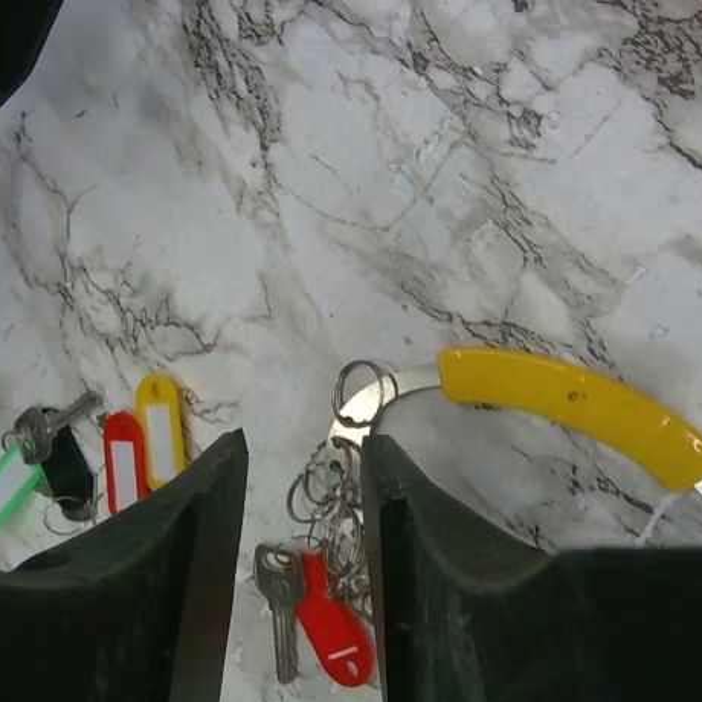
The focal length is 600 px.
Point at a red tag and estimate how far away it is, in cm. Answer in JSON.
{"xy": [336, 632], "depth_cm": 20.8}
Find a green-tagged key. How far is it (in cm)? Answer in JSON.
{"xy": [11, 481], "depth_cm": 27.1}
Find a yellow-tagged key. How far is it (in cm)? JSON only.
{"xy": [156, 397], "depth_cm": 23.5}
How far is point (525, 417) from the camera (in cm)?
18.3
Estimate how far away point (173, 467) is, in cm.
23.2
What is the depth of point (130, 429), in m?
0.241
